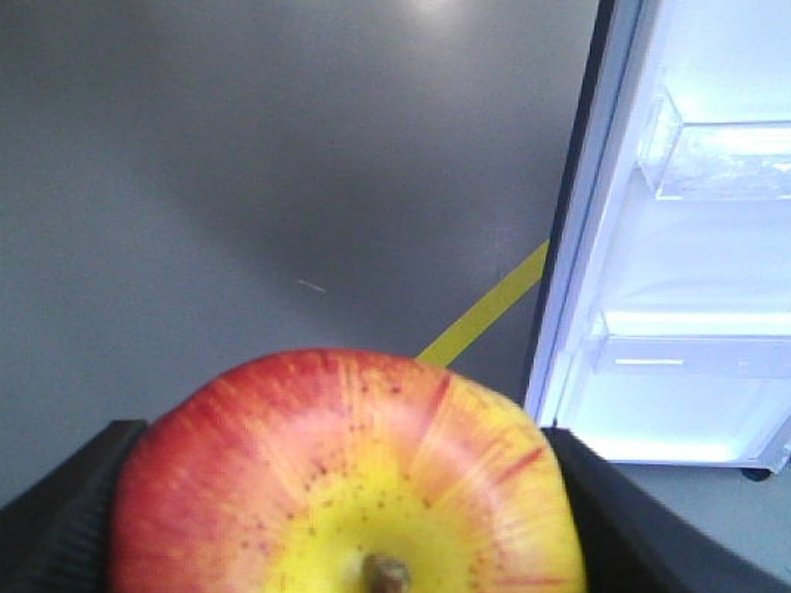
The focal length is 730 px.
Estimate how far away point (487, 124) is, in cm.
180.1
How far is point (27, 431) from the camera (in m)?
1.32
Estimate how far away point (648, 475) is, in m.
1.18
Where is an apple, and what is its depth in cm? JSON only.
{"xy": [340, 510], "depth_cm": 9.3}
